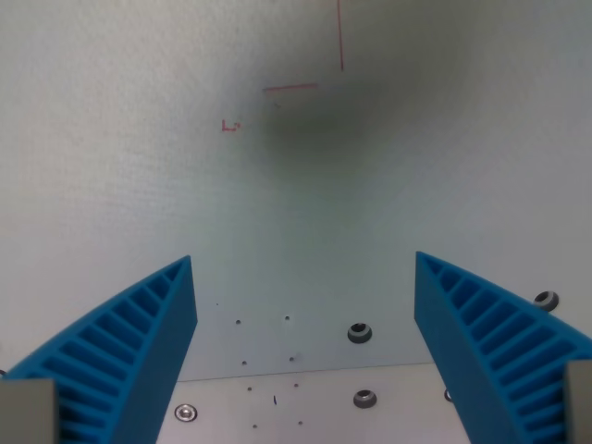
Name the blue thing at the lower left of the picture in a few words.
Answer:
a ribbed blue gripper finger
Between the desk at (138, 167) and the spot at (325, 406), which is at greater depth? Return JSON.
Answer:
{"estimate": "spot at (325, 406)"}
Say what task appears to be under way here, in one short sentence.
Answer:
No clear task is under way; the open gripper is just held over a mostly bare surface.
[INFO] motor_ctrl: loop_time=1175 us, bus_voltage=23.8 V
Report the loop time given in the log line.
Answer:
1175 us
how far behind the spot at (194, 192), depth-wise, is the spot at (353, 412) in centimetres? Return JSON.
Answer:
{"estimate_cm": 12.4}
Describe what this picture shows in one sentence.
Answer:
Two ribbed blue gripper fingers are open above a pale grey surface with a few red marks, small dark dots and several small round ring-shaped parts near the bottom.
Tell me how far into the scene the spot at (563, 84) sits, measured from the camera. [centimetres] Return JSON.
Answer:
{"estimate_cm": 46.2}
